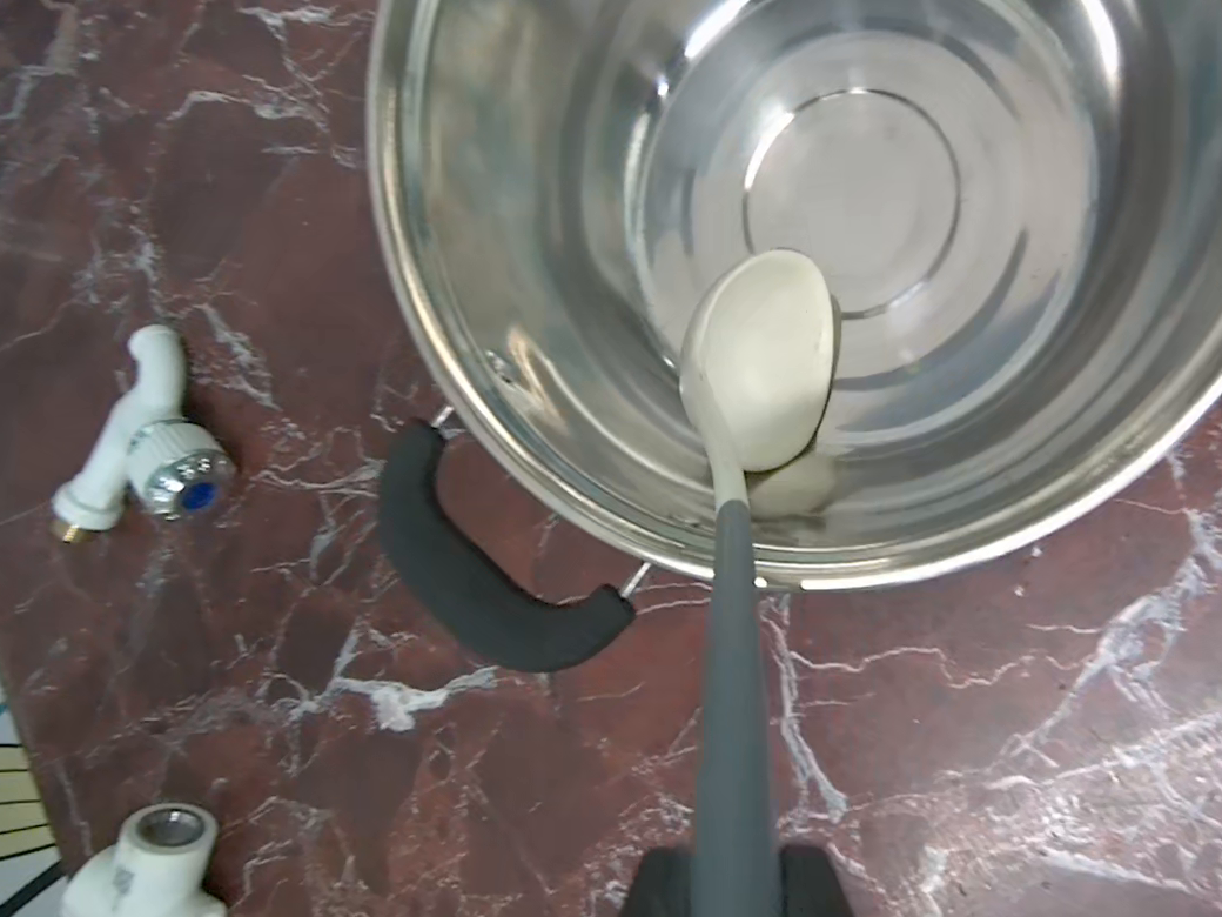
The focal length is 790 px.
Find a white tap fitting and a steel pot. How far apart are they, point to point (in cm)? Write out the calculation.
White tap fitting: at (156, 459), depth ≈ 36.2 cm
Steel pot: at (932, 4), depth ≈ 30.7 cm
Offset in the image plane ≈ 38.0 cm
Depth offset = 36.2 - 30.7 = 5.5 cm
Total distance = √(offset in the image plane² + depth offset²) = √(38.0² + 5.5²) = 38.4 cm
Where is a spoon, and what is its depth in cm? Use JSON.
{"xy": [767, 322], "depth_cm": 29.3}
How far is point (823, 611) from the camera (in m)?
0.317
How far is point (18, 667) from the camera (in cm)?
42.7
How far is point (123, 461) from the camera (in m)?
0.383
